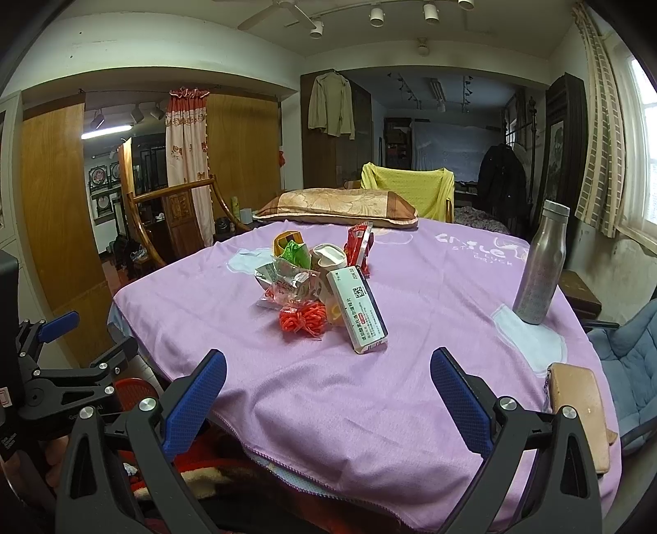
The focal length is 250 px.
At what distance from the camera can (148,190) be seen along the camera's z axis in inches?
122.80

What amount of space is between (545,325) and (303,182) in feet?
9.216

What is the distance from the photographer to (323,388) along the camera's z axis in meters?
0.247

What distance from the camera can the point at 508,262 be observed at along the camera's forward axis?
1.874 ft

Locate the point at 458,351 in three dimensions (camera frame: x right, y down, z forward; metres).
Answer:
(0.171, 0.096, 0.299)

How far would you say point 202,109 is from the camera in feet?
5.224

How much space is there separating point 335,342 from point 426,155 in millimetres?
5308

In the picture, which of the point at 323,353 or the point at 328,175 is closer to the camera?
the point at 323,353

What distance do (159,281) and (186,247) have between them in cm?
78.2

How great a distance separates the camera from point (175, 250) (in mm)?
1101

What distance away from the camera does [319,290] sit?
358mm

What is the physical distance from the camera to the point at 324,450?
0.184 metres

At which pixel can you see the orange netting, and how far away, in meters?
(302,318), 0.338 meters

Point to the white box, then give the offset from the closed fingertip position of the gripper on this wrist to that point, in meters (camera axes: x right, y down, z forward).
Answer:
(357, 311), offset (0.032, 0.003, 0.187)

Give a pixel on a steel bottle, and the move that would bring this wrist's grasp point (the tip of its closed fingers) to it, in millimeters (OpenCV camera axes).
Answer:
(538, 263), offset (330, -64, 173)

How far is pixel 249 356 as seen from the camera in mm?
299

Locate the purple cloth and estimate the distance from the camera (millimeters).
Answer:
(369, 390), 250 millimeters

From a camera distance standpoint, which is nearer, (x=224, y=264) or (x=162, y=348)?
(x=162, y=348)

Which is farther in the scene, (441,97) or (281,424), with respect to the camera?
(441,97)

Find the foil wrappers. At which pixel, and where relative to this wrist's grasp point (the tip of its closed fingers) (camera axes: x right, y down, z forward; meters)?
(283, 283), offset (-0.062, -0.033, 0.199)

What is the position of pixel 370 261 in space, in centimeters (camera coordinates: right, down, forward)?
(9.4, -4.4, 58.5)

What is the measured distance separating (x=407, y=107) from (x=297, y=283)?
547.7 cm
